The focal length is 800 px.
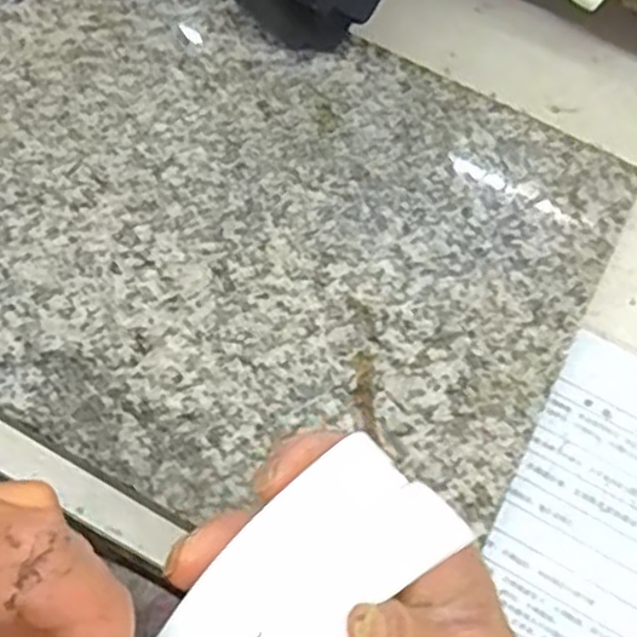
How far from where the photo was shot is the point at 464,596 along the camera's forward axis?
24.4 centimetres

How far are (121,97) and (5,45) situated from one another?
2.98 inches

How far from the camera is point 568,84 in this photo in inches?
20.62

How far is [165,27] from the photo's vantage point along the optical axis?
46.9 centimetres

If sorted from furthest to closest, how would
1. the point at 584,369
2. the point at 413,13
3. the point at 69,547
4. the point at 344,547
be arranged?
the point at 413,13, the point at 584,369, the point at 344,547, the point at 69,547

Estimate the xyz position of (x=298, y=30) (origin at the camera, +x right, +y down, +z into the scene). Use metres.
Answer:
(-0.012, -0.162, 0.458)

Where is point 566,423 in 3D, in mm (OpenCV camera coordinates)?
(125, 54, 422)

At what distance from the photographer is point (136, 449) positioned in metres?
0.360

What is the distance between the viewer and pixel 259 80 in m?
0.461

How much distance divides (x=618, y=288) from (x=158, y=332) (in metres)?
0.255

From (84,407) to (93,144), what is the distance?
0.149 meters

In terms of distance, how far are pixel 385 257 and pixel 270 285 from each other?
6.3cm

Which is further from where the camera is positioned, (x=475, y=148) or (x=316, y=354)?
(x=475, y=148)

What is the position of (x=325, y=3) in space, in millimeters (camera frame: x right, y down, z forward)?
(3, -171, 442)

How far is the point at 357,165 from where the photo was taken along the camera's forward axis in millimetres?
445

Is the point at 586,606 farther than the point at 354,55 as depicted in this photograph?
No

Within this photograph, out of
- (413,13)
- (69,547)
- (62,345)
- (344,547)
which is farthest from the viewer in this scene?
(413,13)

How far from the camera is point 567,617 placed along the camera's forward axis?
0.382 metres

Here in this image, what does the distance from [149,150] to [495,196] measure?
0.623 ft

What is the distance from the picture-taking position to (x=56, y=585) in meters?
0.139

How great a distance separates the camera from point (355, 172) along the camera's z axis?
44.3 centimetres

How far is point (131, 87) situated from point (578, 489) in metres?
0.319
